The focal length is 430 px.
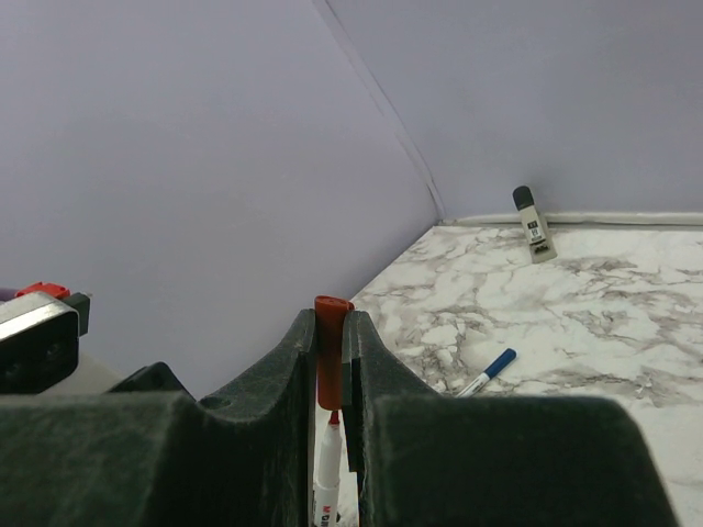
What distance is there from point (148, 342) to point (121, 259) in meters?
0.14

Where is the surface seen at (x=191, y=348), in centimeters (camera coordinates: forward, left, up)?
(71.3, 26.8, -13.7)

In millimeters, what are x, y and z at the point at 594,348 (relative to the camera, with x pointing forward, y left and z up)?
(433, -243, -84)

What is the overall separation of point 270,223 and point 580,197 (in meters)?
0.50

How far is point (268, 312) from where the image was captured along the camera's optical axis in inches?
30.36

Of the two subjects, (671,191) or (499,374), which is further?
(671,191)

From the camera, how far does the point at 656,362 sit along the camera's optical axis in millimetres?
384

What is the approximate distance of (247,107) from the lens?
0.72 meters

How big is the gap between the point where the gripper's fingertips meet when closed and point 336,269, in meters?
0.68

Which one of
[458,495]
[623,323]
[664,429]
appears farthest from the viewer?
[623,323]

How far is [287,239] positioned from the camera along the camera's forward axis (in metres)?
0.78

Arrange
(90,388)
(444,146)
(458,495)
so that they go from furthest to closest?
(444,146)
(90,388)
(458,495)

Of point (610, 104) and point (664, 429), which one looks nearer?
point (664, 429)

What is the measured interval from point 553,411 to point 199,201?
2.365 ft

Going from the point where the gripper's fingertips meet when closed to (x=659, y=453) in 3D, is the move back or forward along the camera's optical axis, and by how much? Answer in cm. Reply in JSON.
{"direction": "forward", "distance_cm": 17.3}

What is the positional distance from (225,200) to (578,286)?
0.54 m

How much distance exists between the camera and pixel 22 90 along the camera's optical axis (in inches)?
22.45

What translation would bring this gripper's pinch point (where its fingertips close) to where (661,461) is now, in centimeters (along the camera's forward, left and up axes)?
(16.8, -23.6, -12.7)

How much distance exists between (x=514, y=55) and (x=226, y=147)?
0.45 metres

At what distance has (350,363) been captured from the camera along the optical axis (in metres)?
0.10

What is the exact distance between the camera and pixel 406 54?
715mm

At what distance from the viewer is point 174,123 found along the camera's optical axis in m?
0.67

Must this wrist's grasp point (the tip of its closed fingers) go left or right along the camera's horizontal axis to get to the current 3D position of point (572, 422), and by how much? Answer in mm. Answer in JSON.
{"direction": "right", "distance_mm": 24}

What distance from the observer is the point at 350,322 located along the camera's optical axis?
126 millimetres

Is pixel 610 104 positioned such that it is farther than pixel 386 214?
No

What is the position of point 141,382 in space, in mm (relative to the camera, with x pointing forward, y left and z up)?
(216, 107, -59)

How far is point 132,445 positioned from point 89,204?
70.2 cm
